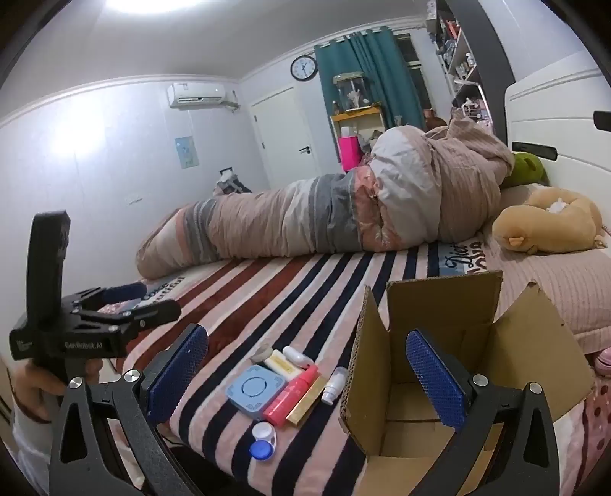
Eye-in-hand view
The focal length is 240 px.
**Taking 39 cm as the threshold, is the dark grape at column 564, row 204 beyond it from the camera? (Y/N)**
I'd need a view that shows the dark grape, and this one doesn't.

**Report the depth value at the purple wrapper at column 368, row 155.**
I can't find the purple wrapper in this picture.

**Where in the image do you see a small white bottle, and how far from the camera (in centimetres)?**
column 333, row 384, 30.9 cm

**Can you see the light blue square case? (Y/N)**
Y

